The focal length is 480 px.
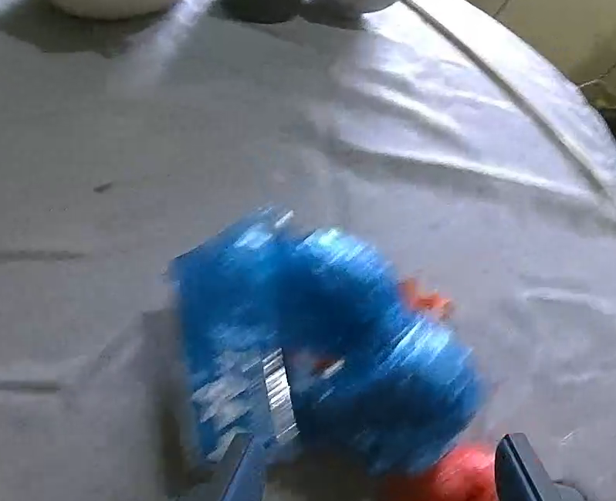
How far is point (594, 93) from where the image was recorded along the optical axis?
4.351 ft

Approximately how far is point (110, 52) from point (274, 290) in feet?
0.836

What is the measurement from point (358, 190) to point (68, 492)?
0.248 metres

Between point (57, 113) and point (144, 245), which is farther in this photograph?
point (57, 113)

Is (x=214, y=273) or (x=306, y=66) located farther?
(x=306, y=66)

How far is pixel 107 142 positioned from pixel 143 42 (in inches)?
4.29

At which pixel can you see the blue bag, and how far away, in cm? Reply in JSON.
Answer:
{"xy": [323, 340], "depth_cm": 17.7}

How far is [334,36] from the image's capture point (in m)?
0.408

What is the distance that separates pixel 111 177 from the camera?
0.262 metres

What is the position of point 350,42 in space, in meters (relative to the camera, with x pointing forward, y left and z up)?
(0.411, -0.033, 0.195)

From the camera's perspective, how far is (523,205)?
1.218 ft

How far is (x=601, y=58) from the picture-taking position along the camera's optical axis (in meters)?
1.240

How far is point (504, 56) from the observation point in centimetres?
51.5

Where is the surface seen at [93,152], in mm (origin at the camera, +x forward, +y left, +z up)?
(267, 132, 63)

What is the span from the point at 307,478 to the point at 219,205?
0.520ft

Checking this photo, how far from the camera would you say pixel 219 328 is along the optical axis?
0.182 meters

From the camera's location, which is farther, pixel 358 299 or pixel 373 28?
pixel 373 28

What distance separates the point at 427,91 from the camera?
408 mm
